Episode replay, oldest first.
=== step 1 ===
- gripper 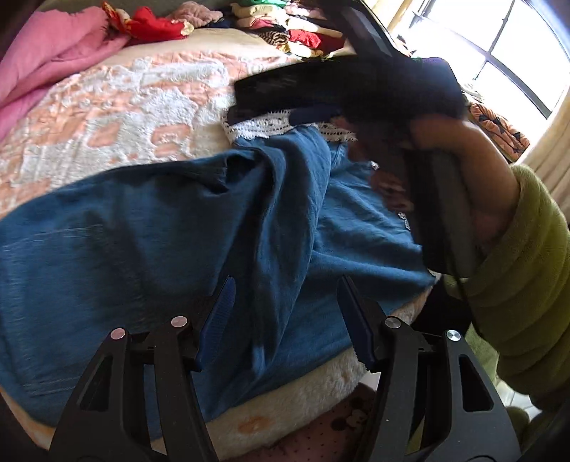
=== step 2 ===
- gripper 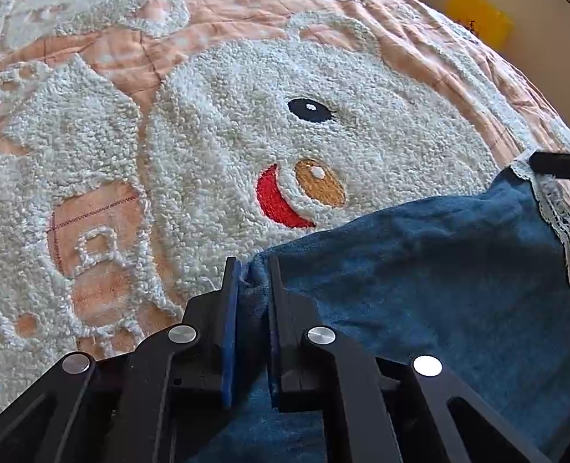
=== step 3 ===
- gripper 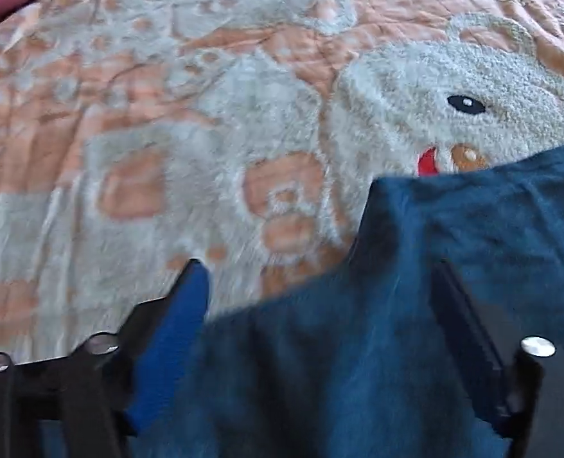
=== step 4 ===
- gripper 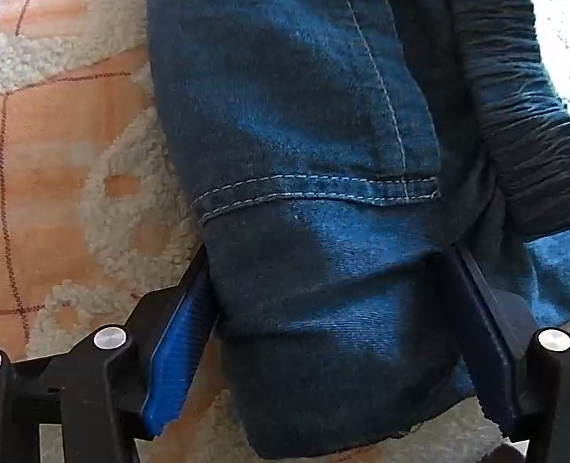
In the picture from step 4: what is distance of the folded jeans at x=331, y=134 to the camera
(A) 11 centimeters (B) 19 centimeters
A

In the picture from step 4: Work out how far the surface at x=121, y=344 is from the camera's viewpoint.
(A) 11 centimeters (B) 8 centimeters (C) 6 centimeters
B

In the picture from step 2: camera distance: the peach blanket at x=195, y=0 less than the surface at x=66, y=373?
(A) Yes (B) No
B

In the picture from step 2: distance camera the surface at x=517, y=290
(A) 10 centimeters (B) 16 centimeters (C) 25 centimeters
B

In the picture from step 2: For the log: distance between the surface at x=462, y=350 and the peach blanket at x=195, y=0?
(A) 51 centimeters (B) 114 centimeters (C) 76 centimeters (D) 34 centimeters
D

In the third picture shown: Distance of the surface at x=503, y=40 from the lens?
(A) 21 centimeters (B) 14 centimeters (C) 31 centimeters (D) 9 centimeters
C

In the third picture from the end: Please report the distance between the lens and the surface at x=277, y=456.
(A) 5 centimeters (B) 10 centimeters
B

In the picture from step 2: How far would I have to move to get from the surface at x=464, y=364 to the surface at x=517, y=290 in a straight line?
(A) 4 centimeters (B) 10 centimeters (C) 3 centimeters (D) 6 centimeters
D

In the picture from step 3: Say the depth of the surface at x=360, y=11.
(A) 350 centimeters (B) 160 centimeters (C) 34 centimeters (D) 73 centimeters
C

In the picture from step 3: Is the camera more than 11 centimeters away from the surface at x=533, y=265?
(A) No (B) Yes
B

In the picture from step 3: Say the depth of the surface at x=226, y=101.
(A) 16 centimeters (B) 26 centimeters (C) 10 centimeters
B

